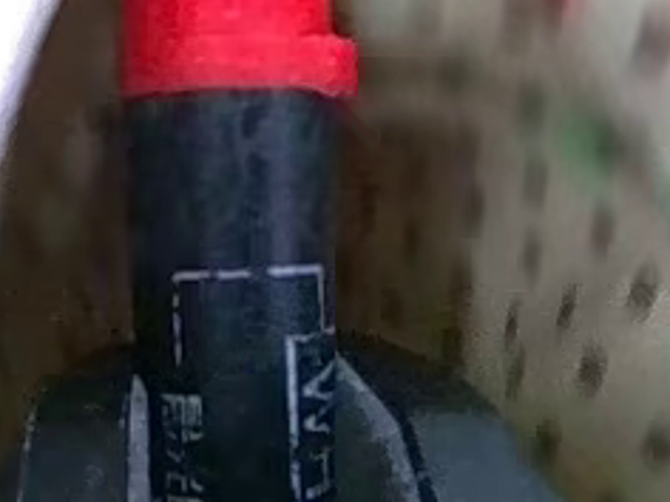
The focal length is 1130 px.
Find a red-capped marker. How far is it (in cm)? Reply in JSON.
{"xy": [234, 231], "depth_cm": 8.7}
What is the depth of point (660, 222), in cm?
8.4
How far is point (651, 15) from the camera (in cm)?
7.8
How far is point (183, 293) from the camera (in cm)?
8.8
